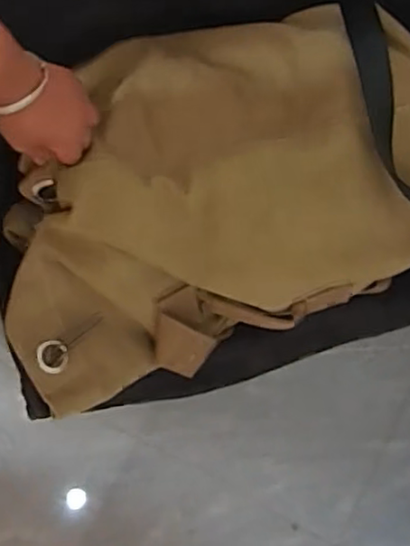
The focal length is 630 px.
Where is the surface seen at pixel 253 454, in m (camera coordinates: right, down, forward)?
(0.079, 0.296, 1.107)

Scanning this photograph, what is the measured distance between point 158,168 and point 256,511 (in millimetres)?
722

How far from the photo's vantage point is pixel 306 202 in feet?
1.979

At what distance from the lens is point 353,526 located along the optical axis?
1.114 m

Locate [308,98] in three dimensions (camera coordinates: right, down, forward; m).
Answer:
(0.103, -0.176, 0.611)

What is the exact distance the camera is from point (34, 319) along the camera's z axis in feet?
2.099

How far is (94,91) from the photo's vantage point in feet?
1.969

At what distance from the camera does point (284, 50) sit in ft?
2.053

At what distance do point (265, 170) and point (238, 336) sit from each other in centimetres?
24.6

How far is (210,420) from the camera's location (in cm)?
109.1

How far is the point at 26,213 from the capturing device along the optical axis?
26.24 inches

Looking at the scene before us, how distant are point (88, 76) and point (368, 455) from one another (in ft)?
2.652

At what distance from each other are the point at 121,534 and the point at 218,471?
191 mm

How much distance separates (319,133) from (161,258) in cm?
19.8

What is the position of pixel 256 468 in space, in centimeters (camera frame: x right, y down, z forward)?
(8.4, 31.9, 110.8)

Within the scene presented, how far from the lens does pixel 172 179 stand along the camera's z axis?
1.961 feet

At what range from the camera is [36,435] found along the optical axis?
108.5cm

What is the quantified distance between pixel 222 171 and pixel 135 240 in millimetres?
108
